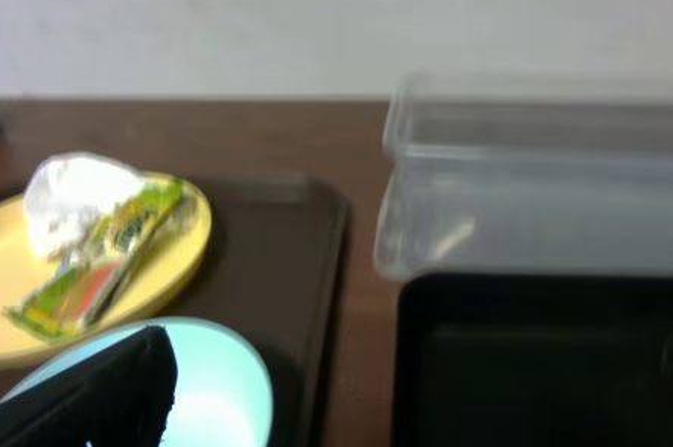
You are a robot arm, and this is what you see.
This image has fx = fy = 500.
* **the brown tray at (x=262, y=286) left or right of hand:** left
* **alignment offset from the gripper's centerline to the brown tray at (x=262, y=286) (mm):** left: 99; down: 127
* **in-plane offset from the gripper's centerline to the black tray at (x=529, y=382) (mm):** right: 66; down: 140
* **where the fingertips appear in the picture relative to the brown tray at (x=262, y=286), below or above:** below
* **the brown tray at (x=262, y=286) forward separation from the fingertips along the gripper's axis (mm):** 201
